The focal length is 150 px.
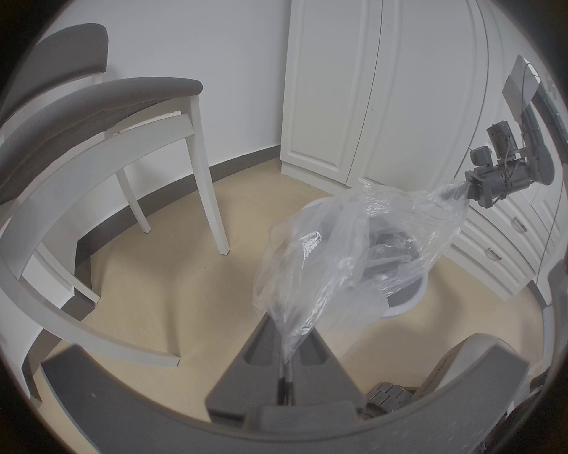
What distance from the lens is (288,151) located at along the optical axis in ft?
2.54

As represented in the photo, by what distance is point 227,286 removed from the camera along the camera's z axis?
1.269 ft

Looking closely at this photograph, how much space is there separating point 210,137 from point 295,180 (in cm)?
50.9

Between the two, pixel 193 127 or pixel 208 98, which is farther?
pixel 208 98

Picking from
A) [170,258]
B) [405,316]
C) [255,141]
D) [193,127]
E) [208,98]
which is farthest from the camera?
[255,141]

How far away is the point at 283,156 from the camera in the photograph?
2.674 ft

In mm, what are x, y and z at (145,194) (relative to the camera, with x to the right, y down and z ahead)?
(-600, -143, 519)

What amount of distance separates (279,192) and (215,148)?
407mm

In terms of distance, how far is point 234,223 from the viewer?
0.57 m

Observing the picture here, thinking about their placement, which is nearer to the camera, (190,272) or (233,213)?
(190,272)

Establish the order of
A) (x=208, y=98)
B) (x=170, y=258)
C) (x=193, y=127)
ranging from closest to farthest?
(x=193, y=127), (x=170, y=258), (x=208, y=98)

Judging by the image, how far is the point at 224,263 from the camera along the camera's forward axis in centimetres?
43.9

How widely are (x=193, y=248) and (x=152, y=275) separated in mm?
161

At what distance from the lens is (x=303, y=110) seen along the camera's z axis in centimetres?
59.5

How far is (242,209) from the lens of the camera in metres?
0.64

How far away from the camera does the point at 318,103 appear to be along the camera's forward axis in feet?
1.76

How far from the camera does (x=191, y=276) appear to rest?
1.298ft

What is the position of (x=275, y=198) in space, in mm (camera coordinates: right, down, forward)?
(-38, -135, 707)

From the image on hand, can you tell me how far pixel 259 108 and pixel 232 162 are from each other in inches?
14.43

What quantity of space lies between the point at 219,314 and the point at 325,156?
28.83 inches

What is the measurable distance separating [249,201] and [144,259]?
481 mm

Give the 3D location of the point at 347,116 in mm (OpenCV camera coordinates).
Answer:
(257, -445, 500)

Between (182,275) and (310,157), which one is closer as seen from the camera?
(182,275)
